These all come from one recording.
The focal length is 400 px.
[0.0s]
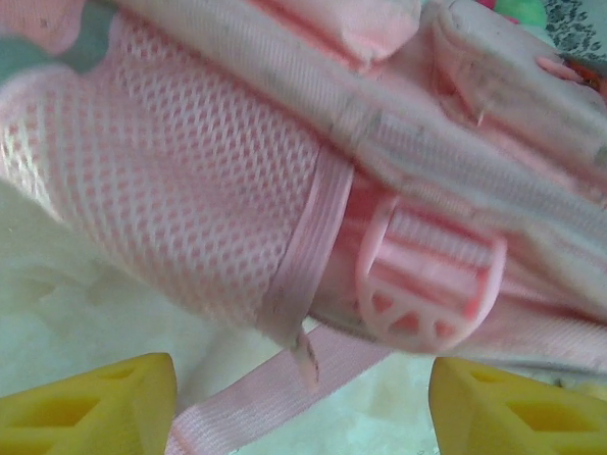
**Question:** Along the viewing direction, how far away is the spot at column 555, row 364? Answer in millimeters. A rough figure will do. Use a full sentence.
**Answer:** Relative to the camera, the spot at column 555, row 364 sits at a depth of 103 mm.

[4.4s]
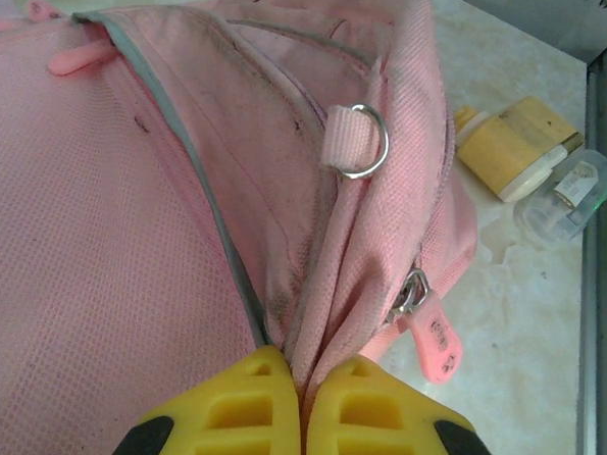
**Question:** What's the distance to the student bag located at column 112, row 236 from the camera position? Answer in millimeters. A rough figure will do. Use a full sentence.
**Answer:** The student bag located at column 112, row 236 appears at a camera distance of 179 mm.

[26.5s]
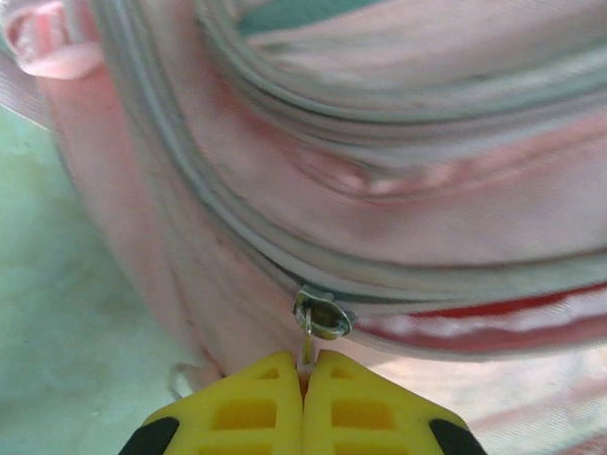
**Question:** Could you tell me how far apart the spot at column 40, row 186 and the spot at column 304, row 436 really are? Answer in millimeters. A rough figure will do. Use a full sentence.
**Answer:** Between the spot at column 40, row 186 and the spot at column 304, row 436, the distance is 194 mm.

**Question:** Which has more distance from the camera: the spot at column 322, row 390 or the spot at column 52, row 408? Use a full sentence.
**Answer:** Between the spot at column 322, row 390 and the spot at column 52, row 408, the one that lies farther from the camera is the spot at column 52, row 408.

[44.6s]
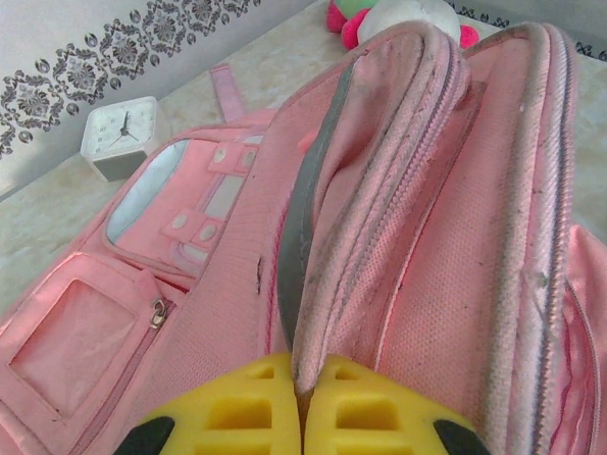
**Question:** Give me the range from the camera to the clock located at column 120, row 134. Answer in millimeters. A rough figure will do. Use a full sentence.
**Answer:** From where the picture was taken, the clock located at column 120, row 134 is about 439 mm away.

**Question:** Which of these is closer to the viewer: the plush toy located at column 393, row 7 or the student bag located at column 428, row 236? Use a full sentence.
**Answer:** Of the plush toy located at column 393, row 7 and the student bag located at column 428, row 236, the one in front from the camera's view is the student bag.

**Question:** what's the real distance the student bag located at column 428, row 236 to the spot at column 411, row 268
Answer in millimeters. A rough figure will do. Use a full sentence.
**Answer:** As the crow flies, the student bag located at column 428, row 236 to the spot at column 411, row 268 is 9 mm.

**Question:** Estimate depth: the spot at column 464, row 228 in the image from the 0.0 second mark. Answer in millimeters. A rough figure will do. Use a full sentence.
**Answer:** Seen from the camera, the spot at column 464, row 228 in the image from the 0.0 second mark lies at a depth of 97 mm.

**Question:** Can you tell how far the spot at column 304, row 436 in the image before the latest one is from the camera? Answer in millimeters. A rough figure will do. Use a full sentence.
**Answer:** Measured from the camera, the spot at column 304, row 436 in the image before the latest one is 60 mm away.

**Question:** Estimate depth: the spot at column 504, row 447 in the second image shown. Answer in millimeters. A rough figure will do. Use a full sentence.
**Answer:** The scene depth at the spot at column 504, row 447 in the second image shown is 227 mm.

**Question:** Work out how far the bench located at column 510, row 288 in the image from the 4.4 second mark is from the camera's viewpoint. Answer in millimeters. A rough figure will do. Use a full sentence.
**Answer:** Relative to the camera, the bench located at column 510, row 288 in the image from the 4.4 second mark sits at a depth of 288 mm.

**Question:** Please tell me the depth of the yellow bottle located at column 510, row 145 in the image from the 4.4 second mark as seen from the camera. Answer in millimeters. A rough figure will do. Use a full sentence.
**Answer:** In camera coordinates, the yellow bottle located at column 510, row 145 in the image from the 4.4 second mark has a depth of 304 mm.

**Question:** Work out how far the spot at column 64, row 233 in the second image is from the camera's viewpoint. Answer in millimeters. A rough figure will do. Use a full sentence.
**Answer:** From where the picture was taken, the spot at column 64, row 233 in the second image is about 175 mm away.

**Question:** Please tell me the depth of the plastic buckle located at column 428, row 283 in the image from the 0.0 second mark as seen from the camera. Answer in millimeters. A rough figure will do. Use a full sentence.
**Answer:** Looking through the camera, the plastic buckle located at column 428, row 283 in the image from the 0.0 second mark is about 95 mm away.

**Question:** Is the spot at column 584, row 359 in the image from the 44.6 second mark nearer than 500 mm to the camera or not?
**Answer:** yes

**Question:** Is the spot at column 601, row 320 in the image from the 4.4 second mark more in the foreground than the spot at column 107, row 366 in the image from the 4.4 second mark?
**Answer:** no

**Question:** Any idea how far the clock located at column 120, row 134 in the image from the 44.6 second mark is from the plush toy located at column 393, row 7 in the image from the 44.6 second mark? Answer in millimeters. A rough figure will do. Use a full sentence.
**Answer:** distance from the clock located at column 120, row 134 in the image from the 44.6 second mark to the plush toy located at column 393, row 7 in the image from the 44.6 second mark is roughly 339 mm

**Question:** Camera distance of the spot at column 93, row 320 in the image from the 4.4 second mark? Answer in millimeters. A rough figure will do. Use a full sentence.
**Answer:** The depth of the spot at column 93, row 320 in the image from the 4.4 second mark is 158 mm.

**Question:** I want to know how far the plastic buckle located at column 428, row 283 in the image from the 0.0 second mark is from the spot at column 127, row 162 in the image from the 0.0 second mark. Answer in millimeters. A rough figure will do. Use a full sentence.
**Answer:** The plastic buckle located at column 428, row 283 in the image from the 0.0 second mark and the spot at column 127, row 162 in the image from the 0.0 second mark sit about 73 mm from each other.

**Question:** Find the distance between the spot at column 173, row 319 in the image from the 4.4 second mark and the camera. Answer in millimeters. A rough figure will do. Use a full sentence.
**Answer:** Looking through the camera, the spot at column 173, row 319 in the image from the 4.4 second mark is about 163 mm away.

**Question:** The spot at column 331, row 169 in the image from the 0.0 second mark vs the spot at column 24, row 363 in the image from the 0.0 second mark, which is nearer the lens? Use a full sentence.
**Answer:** The spot at column 331, row 169 in the image from the 0.0 second mark and the spot at column 24, row 363 in the image from the 0.0 second mark differ in depth, and the closer of them is the spot at column 331, row 169 in the image from the 0.0 second mark.

